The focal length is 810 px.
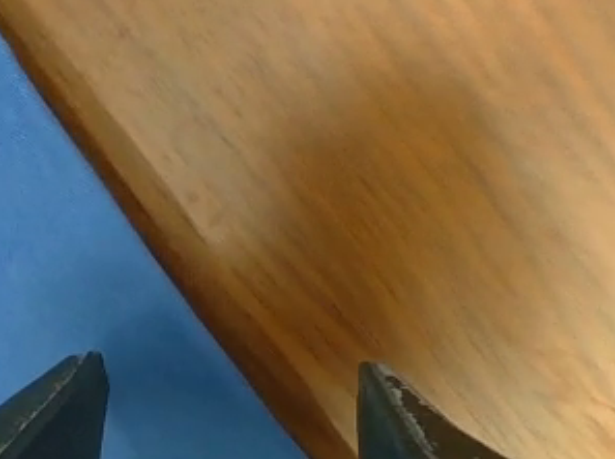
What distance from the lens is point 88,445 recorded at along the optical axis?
5.17 inches

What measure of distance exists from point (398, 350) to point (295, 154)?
0.044 m

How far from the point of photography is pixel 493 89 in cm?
15.3

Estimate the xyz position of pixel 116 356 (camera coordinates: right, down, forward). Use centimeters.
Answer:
(-4.0, 2.7, 16.6)

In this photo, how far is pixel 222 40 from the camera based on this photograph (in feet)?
0.512

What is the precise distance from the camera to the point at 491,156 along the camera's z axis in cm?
15.5

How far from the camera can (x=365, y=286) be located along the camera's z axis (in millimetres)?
160

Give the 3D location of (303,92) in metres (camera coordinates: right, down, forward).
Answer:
(-0.001, -0.026, 0.156)

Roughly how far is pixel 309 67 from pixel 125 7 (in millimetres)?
38

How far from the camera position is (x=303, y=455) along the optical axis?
16.5cm

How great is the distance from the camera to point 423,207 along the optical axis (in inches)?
6.19

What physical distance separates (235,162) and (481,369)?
6.3cm

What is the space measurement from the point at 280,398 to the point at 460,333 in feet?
0.127

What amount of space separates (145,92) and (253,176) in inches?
1.07

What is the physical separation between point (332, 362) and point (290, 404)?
0.041 ft

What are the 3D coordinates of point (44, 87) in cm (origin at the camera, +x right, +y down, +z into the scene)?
(-5.3, -2.8, 16.1)

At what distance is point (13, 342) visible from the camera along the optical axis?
0.168 meters

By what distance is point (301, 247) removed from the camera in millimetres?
160
